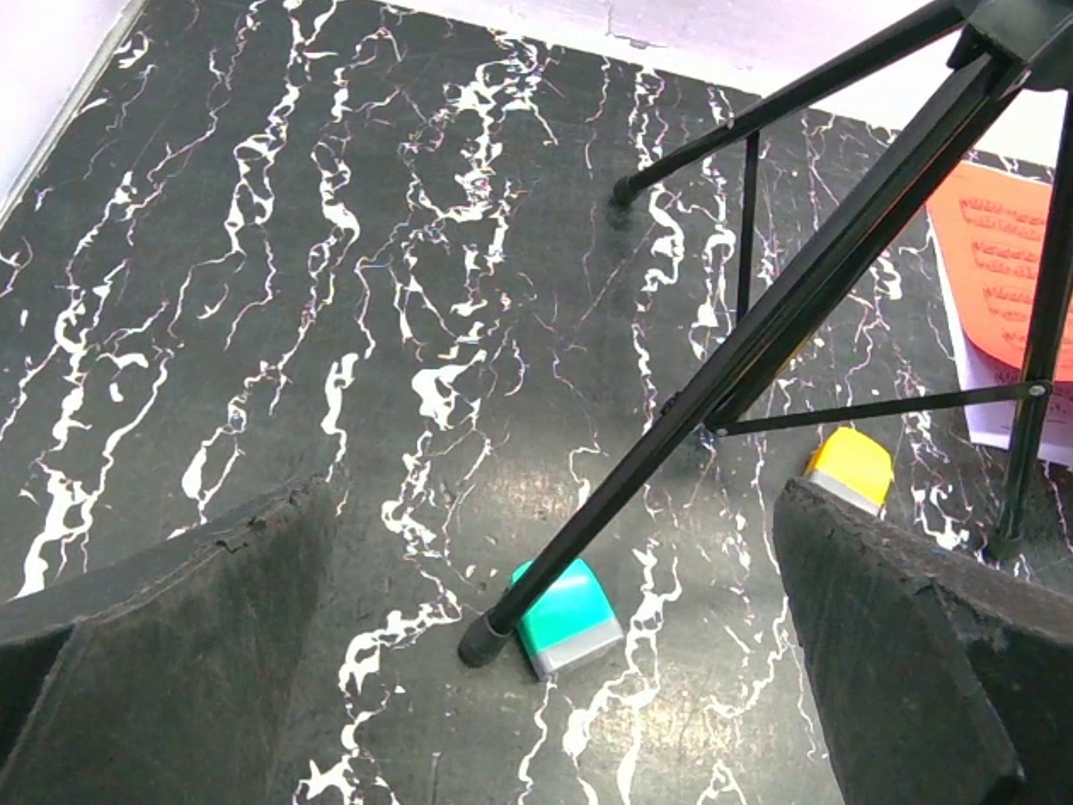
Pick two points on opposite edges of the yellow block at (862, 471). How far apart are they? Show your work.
Physical span ≈ 4.7 cm
Edges: (817, 447), (889, 486)
Span in pixels = √((889 - 817)² + (486 - 447)²) = 82 px
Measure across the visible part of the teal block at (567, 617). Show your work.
Physical span ≈ 4.6 cm
Edges: (520, 643), (607, 596)
Span in pixels = √((607 - 520)² + (643 - 596)²) = 99 px
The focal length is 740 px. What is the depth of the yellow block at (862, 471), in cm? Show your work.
Distance = focal length × physical span / span in pixels = 740 × 4.7 / 82 = 42.4 cm
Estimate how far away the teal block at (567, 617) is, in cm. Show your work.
Distance = focal length × physical span / span in pixels = 740 × 4.6 / 99 = 34.4 cm
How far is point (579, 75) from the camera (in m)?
0.588
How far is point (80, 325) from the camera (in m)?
0.393
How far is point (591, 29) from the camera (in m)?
0.608
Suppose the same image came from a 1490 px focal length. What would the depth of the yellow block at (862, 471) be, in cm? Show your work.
Distance = focal length × physical span / span in pixels = 1490 × 4.7 / 82 = 85.4 cm
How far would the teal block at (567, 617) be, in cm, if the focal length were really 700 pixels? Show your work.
Distance = focal length × physical span / span in pixels = 700 × 4.6 / 99 = 32.5 cm
